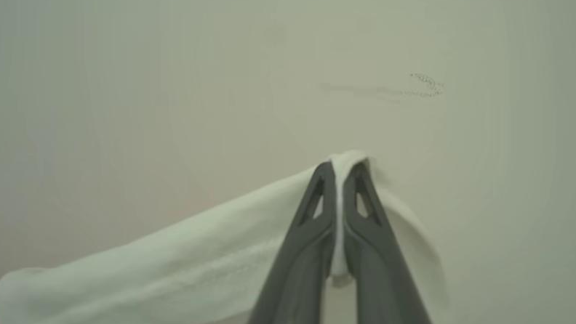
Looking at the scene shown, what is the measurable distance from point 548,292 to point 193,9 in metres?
0.367

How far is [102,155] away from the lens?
36.0 cm

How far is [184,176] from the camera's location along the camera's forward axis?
334mm

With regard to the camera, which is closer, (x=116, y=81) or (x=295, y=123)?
(x=295, y=123)

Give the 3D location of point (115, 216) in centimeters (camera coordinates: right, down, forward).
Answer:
(-15.2, 4.9, 35.1)

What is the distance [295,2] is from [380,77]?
8.9 cm

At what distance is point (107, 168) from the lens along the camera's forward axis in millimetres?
358

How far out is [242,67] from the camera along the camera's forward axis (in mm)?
297

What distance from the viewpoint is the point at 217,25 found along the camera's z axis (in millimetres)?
301

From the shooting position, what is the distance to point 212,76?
0.310 metres

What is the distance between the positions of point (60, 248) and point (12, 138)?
4.63 inches

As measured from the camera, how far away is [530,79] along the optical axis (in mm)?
238

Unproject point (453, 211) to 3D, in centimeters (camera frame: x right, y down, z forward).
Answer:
(12.8, 3.9, 26.2)

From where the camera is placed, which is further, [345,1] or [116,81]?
[116,81]

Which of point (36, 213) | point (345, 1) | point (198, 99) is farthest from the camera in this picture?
point (36, 213)

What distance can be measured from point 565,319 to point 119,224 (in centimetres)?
38.7

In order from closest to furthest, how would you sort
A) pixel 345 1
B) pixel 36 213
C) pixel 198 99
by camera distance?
1. pixel 345 1
2. pixel 198 99
3. pixel 36 213

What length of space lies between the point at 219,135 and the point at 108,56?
0.129 metres

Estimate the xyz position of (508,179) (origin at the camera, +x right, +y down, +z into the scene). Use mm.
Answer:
(169, 14, 251)

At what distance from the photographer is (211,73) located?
310mm

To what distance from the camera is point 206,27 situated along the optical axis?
0.305 metres

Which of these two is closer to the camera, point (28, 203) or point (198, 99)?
point (198, 99)

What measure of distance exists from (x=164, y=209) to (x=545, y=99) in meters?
0.325
